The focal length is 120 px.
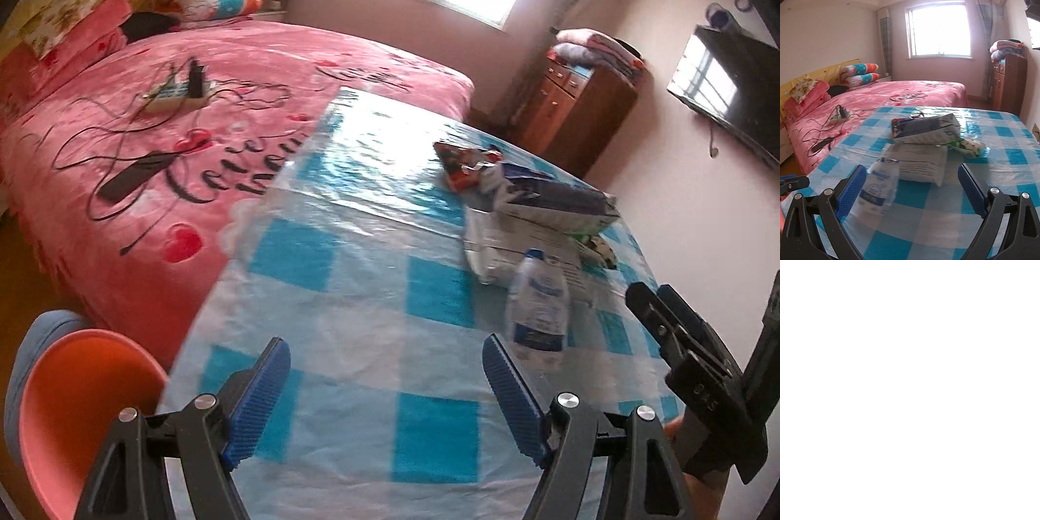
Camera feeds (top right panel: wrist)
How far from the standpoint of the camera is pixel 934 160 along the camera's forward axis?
0.684ft

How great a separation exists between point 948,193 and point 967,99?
1.599 meters

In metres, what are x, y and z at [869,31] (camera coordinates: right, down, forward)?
(-1.016, -2.421, 2.201)

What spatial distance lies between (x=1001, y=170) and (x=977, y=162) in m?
0.058

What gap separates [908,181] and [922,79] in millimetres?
2751

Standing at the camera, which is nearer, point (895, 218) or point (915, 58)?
point (895, 218)

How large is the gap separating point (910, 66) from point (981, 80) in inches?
63.22

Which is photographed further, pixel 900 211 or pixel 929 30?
pixel 929 30

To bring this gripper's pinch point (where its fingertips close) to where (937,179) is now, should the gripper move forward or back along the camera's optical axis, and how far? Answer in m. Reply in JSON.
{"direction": "forward", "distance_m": 0.050}

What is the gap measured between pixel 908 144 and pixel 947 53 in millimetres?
2674

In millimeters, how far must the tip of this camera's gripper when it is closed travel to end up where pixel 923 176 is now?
65

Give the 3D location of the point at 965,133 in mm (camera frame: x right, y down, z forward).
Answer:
(153, 10, 316)

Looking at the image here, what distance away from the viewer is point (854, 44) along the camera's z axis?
2.020 meters

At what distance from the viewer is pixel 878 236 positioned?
12.3 cm

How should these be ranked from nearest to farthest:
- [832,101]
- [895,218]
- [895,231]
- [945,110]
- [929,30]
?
[895,231] → [895,218] → [945,110] → [832,101] → [929,30]

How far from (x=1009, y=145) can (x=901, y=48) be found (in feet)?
9.994

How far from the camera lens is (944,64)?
2255 millimetres

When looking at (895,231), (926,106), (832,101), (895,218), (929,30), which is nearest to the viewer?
(895,231)

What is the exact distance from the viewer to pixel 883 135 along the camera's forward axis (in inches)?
14.00

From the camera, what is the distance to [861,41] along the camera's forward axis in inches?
83.78

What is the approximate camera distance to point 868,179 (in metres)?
0.178

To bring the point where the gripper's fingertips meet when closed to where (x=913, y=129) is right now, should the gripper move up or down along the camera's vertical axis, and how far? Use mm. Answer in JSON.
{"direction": "up", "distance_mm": 41}

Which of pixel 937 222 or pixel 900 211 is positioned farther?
pixel 900 211

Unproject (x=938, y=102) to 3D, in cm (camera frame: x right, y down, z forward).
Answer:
(19.4, -19.3, 81.4)

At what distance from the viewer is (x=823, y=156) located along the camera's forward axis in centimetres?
42.8

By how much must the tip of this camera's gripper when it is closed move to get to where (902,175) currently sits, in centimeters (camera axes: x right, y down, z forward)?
(-1.7, 3.5, 6.4)

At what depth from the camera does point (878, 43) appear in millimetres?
2548
